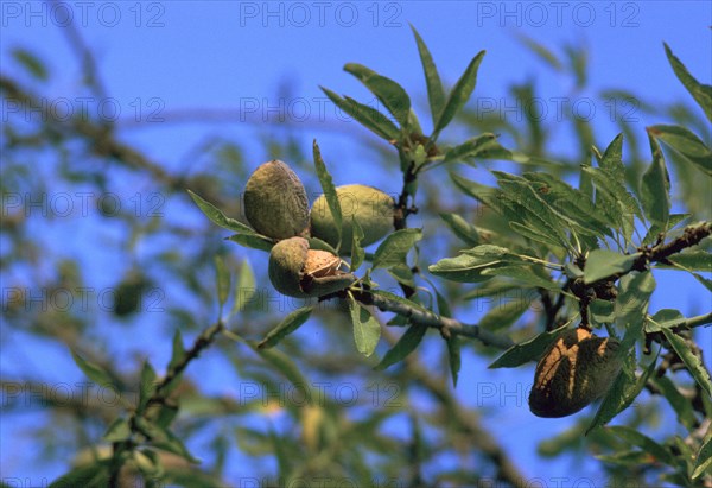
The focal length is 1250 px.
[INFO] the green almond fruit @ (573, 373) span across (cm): 2.7
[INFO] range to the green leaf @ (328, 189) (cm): 49.9
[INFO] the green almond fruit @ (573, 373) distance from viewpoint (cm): 47.0
